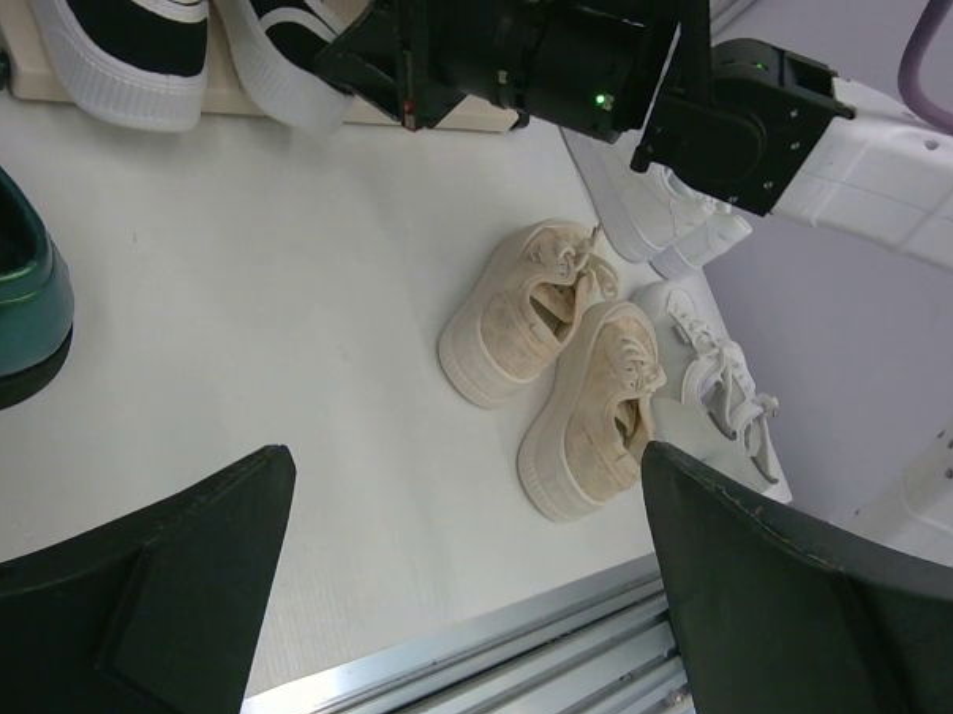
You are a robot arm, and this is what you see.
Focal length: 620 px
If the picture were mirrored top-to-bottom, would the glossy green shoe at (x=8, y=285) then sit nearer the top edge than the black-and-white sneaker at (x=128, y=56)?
Yes.
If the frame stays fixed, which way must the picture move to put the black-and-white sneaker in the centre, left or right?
Right.
